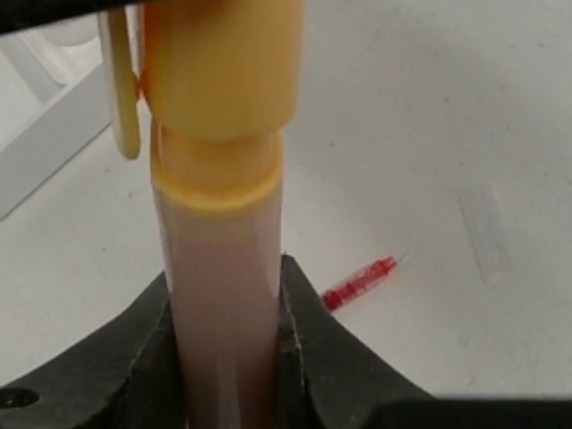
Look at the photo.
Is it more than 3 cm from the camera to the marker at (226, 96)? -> Yes.
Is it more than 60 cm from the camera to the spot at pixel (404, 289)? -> No.
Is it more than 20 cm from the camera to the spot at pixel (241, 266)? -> No.
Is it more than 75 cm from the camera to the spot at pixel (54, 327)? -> No.
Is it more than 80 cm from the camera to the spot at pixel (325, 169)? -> No.
